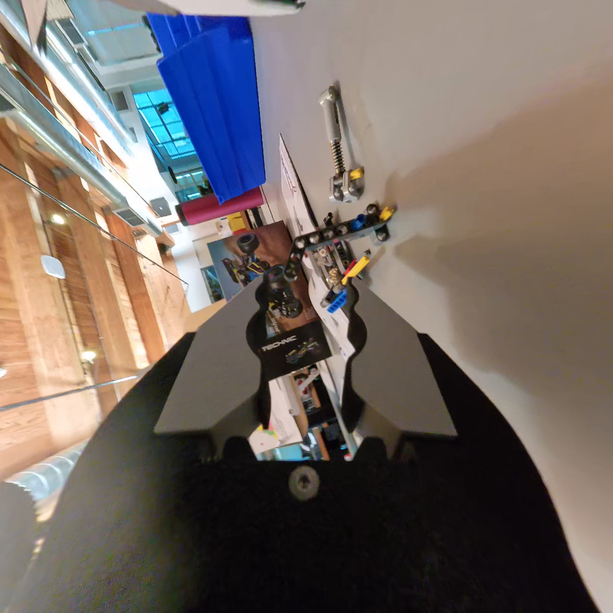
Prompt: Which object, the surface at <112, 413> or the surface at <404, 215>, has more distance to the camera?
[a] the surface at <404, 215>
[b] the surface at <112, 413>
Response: a

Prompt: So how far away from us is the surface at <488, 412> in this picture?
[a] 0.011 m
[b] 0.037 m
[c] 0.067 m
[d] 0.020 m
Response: c

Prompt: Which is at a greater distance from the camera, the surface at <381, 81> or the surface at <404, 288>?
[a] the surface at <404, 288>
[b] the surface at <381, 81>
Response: a

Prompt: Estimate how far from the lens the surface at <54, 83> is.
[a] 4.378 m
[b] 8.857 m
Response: a

